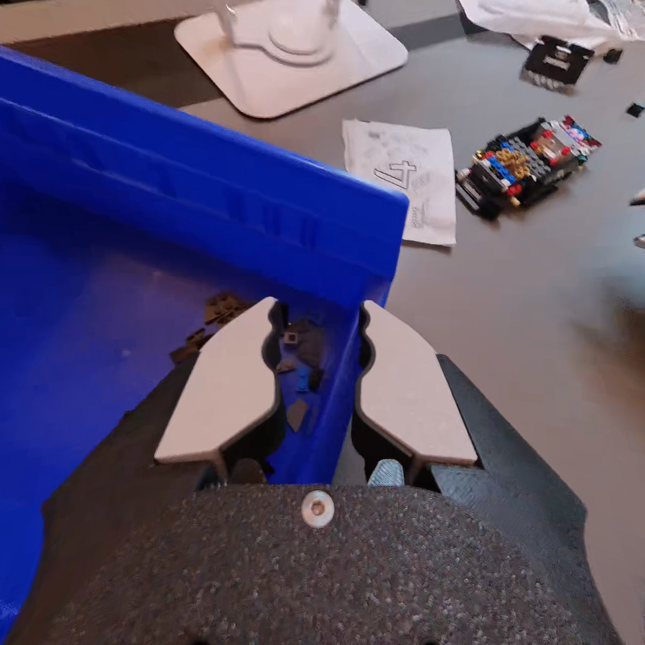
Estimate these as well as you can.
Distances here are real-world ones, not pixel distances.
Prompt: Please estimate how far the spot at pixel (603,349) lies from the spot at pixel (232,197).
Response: 30.5 cm.

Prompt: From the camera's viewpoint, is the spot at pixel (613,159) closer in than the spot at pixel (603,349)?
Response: No.

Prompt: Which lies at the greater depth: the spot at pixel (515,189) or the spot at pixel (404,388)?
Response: The spot at pixel (515,189).

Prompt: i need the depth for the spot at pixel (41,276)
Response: 19.2 cm.

